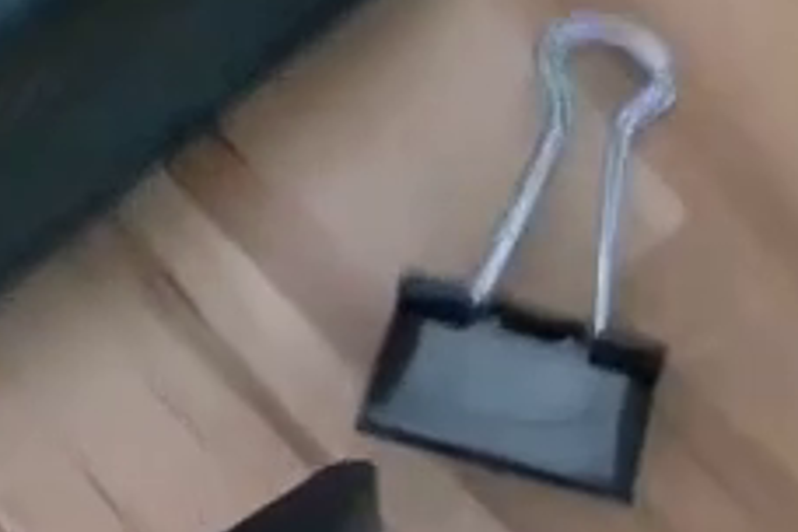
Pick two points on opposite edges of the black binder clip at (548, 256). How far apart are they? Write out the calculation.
Physical size ~ 5.8 cm
Edges: (494, 466), (611, 18)
Size in pixels = sqrt((611 - 494)**2 + (466 - 18)**2) = 463 px
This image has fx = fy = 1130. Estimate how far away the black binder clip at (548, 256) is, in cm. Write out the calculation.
Depth = focal length * physical size / size in pixels = 1130 * 5.8 / 463 = 14.2 cm
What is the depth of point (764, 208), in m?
0.143
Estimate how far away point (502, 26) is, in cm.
14.3
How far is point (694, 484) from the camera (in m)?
0.143
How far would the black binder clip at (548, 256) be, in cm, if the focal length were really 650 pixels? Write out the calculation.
Depth = focal length * physical size / size in pixels = 650 * 5.8 / 463 = 8.1 cm
